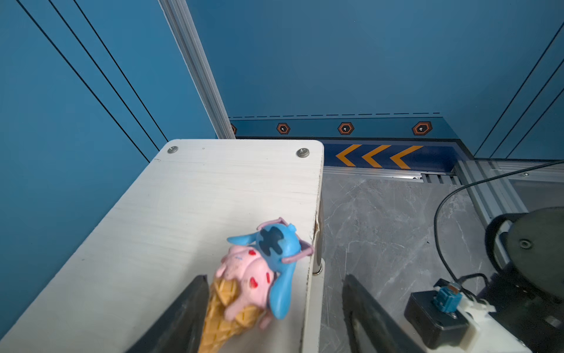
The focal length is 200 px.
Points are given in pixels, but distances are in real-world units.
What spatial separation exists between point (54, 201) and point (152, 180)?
0.231 metres

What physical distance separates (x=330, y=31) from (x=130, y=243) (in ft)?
1.661

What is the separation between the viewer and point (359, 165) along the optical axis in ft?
2.260

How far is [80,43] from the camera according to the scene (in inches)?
12.63

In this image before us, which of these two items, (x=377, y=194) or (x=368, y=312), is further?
(x=377, y=194)

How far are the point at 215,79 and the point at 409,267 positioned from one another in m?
0.677

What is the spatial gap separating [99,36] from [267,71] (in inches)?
13.66

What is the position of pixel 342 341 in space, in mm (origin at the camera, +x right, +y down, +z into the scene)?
(125, 295, 369)

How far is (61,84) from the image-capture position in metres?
0.303

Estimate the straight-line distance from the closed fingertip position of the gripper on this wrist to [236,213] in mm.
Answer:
79

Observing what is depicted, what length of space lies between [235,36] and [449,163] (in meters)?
0.701

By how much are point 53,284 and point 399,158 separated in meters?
0.751

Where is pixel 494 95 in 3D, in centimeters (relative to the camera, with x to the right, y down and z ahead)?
(49.8, -16.6, 44.9)

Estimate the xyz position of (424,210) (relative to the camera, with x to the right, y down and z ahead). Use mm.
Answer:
(381, 90, 504)

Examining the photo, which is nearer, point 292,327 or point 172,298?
point 292,327

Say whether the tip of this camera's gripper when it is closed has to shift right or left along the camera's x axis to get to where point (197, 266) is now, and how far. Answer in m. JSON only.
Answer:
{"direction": "left", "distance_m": 0.056}

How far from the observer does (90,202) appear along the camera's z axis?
351 mm

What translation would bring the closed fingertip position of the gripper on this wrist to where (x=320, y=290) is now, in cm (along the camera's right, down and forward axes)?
(8.3, 15.6, 27.5)

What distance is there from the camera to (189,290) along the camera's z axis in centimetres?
8.0

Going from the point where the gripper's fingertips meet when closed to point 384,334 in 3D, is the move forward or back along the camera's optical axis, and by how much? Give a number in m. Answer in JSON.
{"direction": "back", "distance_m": 0.032}

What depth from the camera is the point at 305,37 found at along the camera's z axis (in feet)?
1.506

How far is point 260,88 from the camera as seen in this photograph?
57.8cm

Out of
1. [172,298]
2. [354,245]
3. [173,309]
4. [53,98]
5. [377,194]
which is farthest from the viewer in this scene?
[377,194]

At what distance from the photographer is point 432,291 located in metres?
0.185

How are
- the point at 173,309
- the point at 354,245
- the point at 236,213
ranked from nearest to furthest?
the point at 173,309 < the point at 236,213 < the point at 354,245

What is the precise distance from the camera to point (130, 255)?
0.513ft
